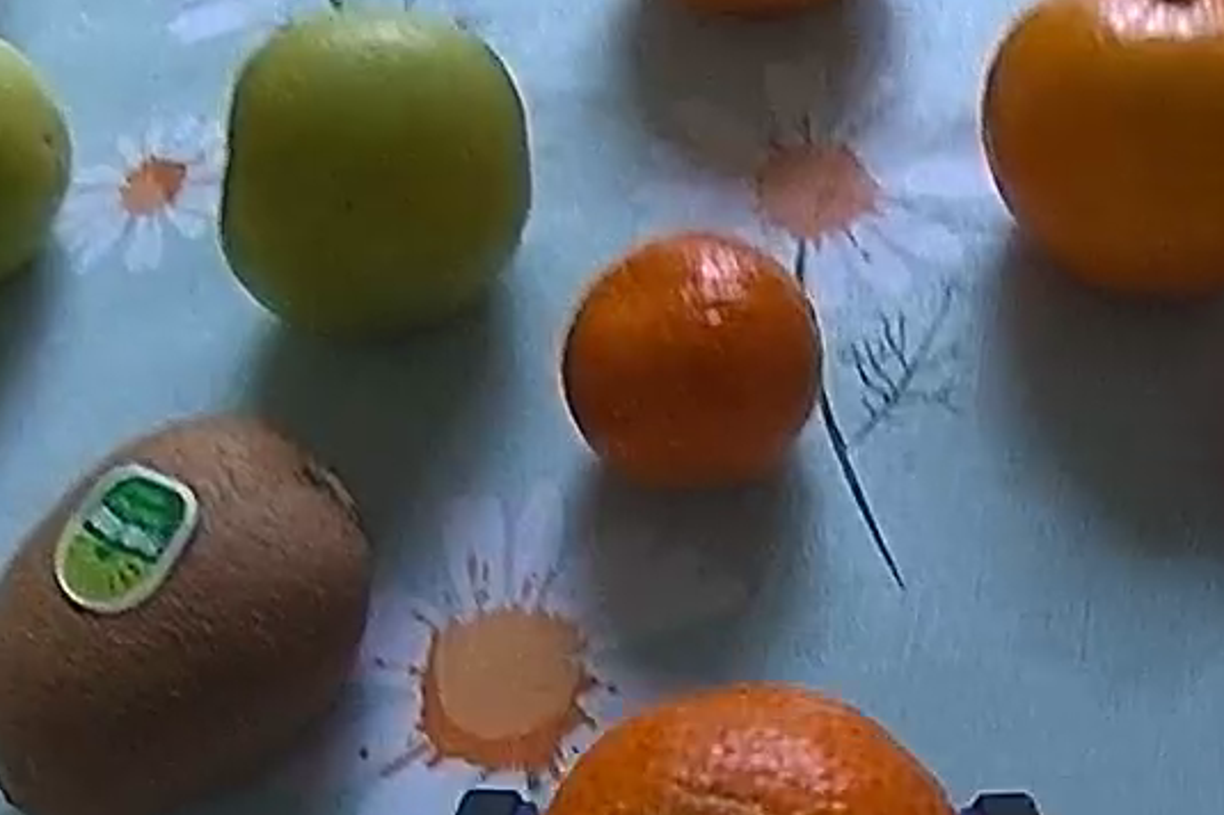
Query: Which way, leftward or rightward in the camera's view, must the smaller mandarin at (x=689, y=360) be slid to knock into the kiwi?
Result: Leftward
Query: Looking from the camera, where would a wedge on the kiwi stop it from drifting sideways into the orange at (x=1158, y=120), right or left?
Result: Right
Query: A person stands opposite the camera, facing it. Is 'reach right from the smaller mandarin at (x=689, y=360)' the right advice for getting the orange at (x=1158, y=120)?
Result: No
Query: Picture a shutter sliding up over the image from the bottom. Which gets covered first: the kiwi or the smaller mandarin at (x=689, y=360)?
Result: The kiwi
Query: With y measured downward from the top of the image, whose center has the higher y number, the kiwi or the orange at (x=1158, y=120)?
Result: The kiwi
